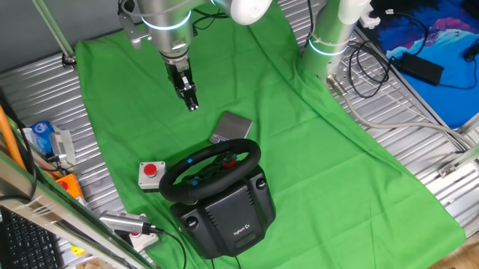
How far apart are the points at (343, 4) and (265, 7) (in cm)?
33.7
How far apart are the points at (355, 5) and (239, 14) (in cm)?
42.5
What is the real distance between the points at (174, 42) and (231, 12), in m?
0.151
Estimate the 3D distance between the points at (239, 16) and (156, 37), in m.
0.186
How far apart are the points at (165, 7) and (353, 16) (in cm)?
55.3
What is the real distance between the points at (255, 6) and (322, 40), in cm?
47.0
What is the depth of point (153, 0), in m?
0.614
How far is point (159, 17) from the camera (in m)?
0.650
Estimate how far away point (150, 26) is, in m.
0.682
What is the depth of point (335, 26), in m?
0.973
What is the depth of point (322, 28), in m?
1.006
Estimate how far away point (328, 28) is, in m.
0.989
